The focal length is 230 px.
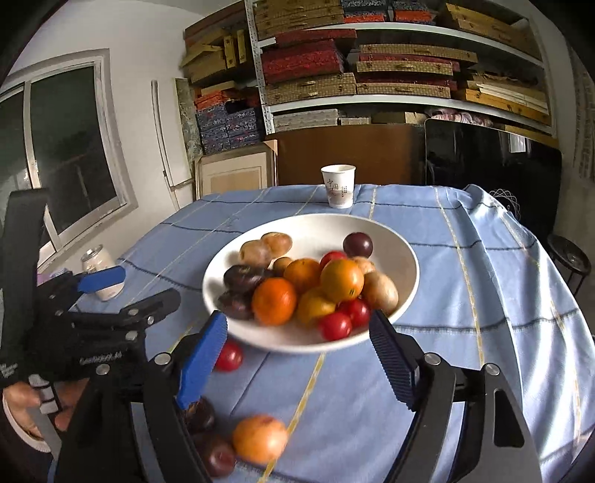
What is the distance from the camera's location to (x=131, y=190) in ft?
3.665

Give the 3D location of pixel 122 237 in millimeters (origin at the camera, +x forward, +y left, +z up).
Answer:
(1083, 1074, 94)

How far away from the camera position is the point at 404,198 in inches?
18.94

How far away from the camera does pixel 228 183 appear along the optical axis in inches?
56.05

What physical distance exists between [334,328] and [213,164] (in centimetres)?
155.4

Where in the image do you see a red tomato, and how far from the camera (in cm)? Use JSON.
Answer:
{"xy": [229, 356], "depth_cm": 18.1}

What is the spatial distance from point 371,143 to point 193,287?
1168 millimetres

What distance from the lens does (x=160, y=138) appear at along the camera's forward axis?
1.197m

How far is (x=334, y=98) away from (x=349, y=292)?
4.117 ft

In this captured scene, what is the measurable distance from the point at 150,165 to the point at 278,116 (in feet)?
2.916

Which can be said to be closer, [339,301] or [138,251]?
[339,301]

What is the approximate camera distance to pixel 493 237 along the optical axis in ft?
0.978

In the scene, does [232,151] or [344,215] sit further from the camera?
[232,151]

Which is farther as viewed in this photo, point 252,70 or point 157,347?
point 252,70

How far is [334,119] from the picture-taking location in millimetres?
1159

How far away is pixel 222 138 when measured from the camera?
1453mm

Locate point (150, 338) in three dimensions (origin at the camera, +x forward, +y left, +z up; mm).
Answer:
(230, 189, -108)

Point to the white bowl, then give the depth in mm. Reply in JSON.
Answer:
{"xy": [405, 271], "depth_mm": 241}

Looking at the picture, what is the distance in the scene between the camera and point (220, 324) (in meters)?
0.103

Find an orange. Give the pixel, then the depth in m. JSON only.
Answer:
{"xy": [260, 438], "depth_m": 0.115}
